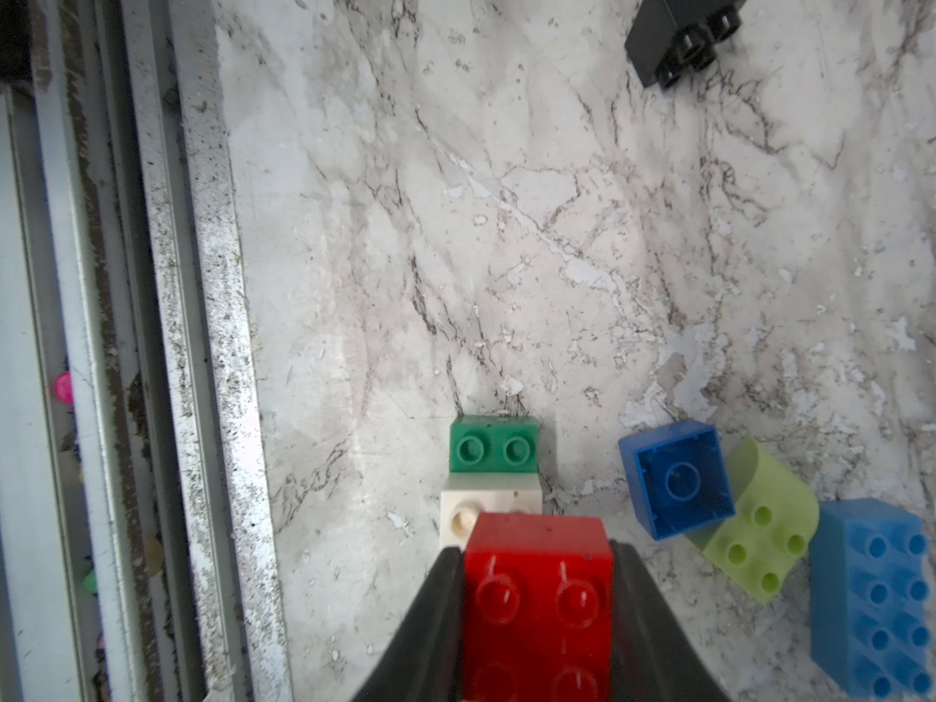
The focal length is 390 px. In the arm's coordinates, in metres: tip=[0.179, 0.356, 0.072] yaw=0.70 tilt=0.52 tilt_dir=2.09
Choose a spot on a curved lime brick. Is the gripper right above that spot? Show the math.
Curved lime brick: pixel (759, 542)
Going straight down, the gripper lands at: (528, 573)
Offset right in the image ≈ 0.091 m
Offset up in the image ≈ -0.014 m (measured parallel to the ground, though from here the point appears above the landing spot)
Image right, in the arm's axes = (cos(yaw), sin(yaw)) = (cos(0.70), sin(0.70)) = (0.765, 0.644)
Image up, in the arm's axes = (-sin(yaw), cos(yaw)) = (-0.644, 0.765)
Move = offset right × image right + offset up × image up = 0.091 × (0.765, 0.644) + (-0.014) × (-0.644, 0.765) = (0.079, 0.048) m
New position = tip + move = (0.179, 0.356) + (0.079, 0.048) = (0.258, 0.404) m
Length of the move = √(0.079² + 0.048²) = 0.092 m
Lined up (within 0.02 m)? 0.092 ≥ 0.02, so no
